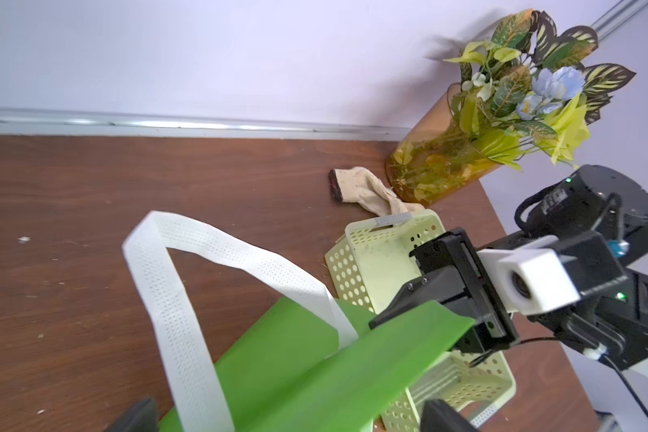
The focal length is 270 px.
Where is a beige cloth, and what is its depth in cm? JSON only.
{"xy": [363, 189], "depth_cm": 53.6}
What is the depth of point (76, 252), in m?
0.331
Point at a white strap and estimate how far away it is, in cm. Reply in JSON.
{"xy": [165, 223], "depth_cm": 16.4}
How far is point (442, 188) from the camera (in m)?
0.547
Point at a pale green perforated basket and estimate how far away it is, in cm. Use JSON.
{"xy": [371, 266], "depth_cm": 49.9}
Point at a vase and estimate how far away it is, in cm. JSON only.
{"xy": [434, 162], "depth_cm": 52.3}
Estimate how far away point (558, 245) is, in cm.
16.8
